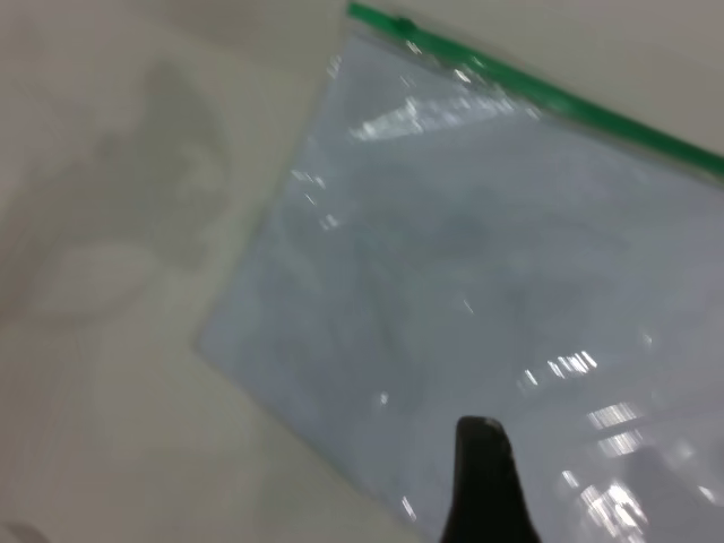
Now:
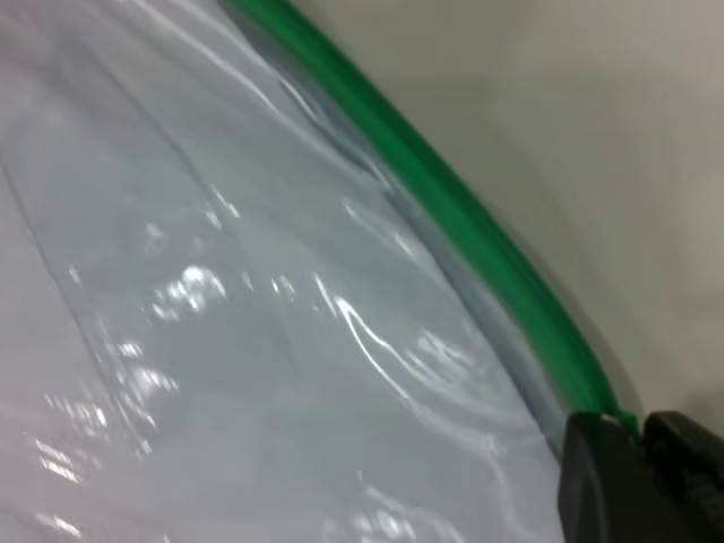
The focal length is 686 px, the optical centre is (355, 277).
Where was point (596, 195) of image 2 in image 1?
[695, 119]
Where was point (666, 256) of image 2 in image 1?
out of view
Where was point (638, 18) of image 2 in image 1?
[687, 37]
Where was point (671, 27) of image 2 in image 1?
[704, 37]
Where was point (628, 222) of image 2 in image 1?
[714, 126]
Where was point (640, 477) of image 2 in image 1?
on the gripper
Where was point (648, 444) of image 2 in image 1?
on the gripper
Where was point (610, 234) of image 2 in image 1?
[708, 134]
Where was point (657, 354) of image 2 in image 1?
out of view
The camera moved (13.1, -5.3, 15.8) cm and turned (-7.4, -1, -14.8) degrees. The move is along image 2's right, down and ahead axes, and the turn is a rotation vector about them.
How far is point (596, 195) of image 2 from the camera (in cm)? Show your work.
In image 1: (695, 119)
Lens distortion: small
With the camera's turn undone = (695, 119) rotated by (7.4, 1, 14.8) degrees = (763, 121)
Parallax in x = 763 - 596 = 167 px
Pixels from centre = 763 - 355 = 408 px
Depth = (focal length · move right - pixels from centre · move ahead) / parallax = (686 · 13.1 - 408 · 15.8) / 167 = (8986.6 - 6446.4) / 167 = 2540.2 / 167 = 15.2 cm
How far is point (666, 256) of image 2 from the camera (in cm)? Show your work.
In image 1: out of view, so can't triangulate
Depth by eye ≈ 15.1 cm
